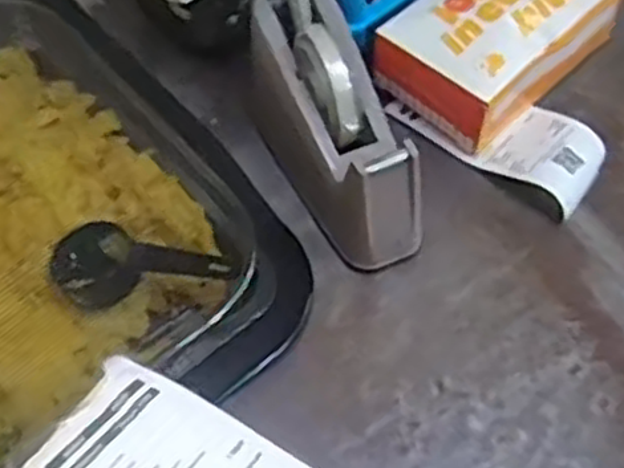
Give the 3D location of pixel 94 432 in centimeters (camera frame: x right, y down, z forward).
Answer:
(-10.8, 9.9, 44.2)

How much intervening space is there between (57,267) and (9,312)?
0.138ft

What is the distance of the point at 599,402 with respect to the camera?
0.557 metres

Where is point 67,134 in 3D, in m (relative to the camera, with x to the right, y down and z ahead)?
(-0.184, -0.075, 0.666)

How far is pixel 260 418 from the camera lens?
56.1 centimetres

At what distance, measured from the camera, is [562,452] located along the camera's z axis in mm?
541

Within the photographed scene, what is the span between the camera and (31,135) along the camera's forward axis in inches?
26.08

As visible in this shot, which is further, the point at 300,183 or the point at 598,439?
the point at 300,183

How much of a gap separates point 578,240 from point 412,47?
186 mm

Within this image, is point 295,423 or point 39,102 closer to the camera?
point 295,423

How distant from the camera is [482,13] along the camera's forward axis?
646 millimetres

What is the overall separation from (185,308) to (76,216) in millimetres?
99

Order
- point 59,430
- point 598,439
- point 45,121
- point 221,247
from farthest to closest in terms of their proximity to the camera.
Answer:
point 45,121
point 221,247
point 598,439
point 59,430

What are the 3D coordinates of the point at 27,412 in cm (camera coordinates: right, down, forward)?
(-17.6, 11.1, 55.3)

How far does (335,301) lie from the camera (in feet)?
2.035

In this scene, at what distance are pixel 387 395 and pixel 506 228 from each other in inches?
6.04

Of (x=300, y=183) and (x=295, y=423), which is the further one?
(x=300, y=183)

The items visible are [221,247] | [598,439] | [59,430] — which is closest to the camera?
[59,430]

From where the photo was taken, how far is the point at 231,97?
0.705 metres

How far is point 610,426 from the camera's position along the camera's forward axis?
0.551 m

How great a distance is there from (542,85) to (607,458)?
28.7 centimetres

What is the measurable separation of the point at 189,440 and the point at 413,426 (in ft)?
0.578

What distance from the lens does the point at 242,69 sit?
0.688 metres
